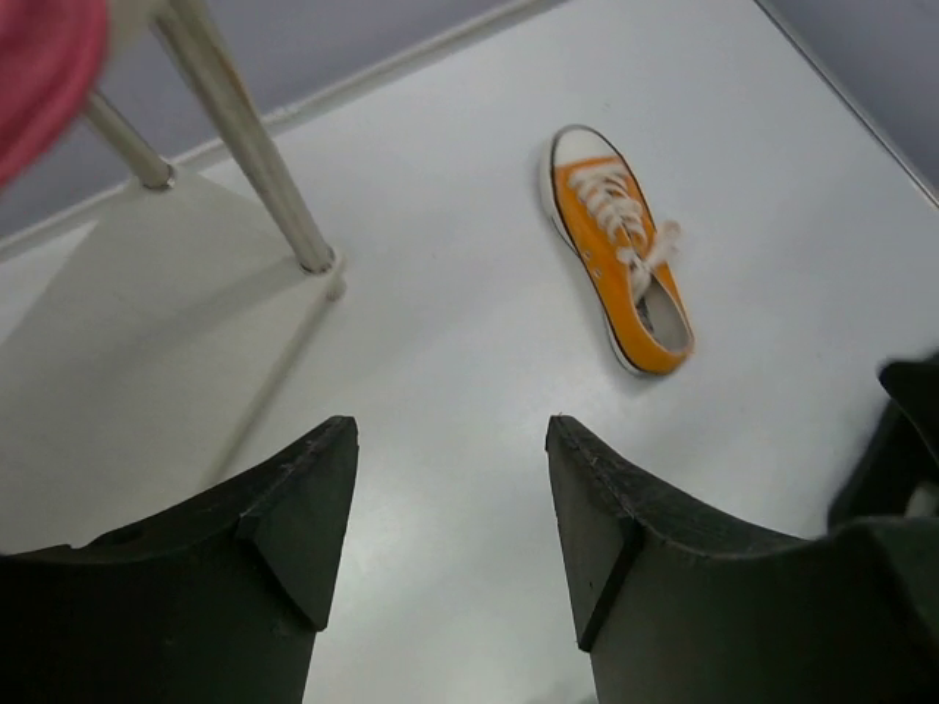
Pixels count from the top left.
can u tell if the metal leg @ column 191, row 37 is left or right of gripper Left.
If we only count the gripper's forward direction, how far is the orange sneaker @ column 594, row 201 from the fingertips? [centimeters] 33.0 centimeters in the pointing direction.
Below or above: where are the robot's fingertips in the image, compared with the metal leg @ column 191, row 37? The robot's fingertips appear below the metal leg @ column 191, row 37 in the image.
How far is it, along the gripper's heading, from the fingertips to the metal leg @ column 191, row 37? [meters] Roughly 0.168 meters ahead of the tips.
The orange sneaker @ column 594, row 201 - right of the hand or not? Yes
